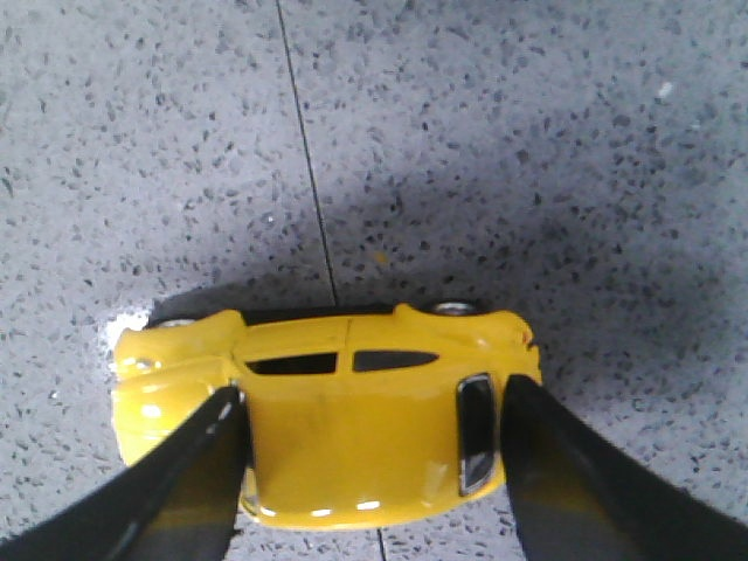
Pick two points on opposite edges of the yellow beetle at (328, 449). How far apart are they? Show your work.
Real size ≈ 4.4 cm
Edges: (323, 317), (331, 528)
Size in pixels = sqrt((331 - 323)^2 + (528 - 317)^2) = 211 px
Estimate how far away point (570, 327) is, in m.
0.151
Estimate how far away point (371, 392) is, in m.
0.106
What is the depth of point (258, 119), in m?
0.142
